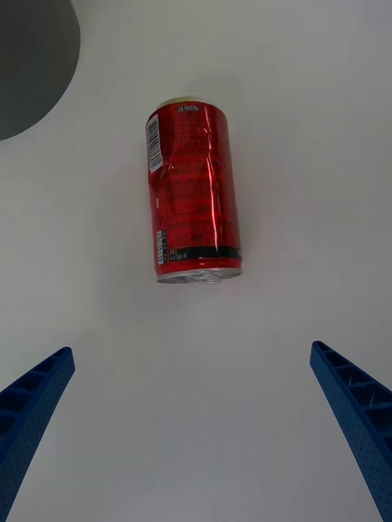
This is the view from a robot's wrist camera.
The real width of the can is roughly 0.050 meters.
Taking its longest dimension, the can measures about 0.111 meters.
Looking through the camera, the can is about 0.177 meters away.
